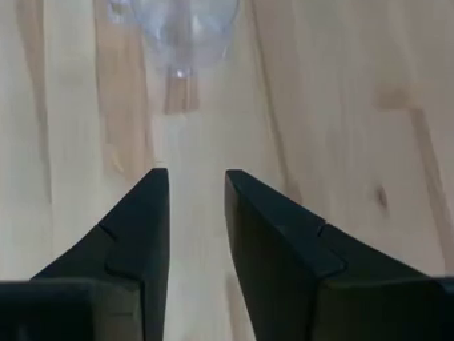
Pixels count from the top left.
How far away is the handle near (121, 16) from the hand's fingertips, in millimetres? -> 293mm
